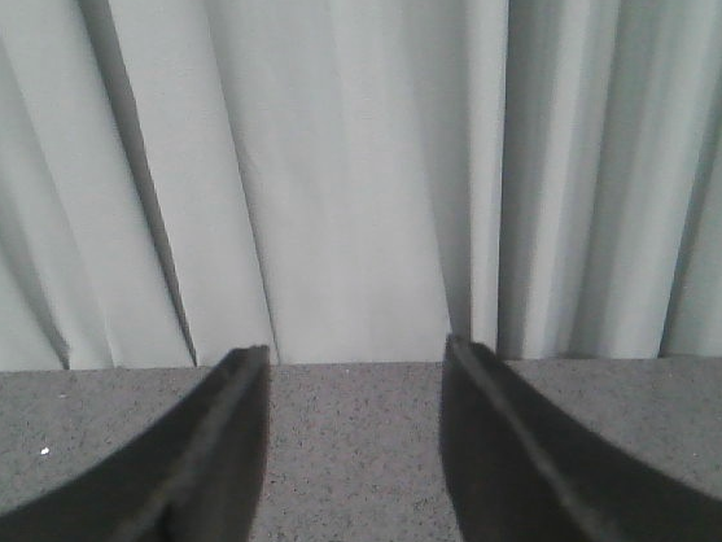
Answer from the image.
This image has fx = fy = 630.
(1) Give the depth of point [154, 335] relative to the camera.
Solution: roughly 667 mm
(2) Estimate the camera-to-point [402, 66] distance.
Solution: roughly 531 mm
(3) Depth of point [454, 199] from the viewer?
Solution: roughly 611 mm
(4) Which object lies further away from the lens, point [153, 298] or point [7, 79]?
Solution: point [153, 298]
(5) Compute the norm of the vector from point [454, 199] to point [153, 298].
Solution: roughly 316 mm
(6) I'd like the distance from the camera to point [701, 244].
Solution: roughly 669 mm
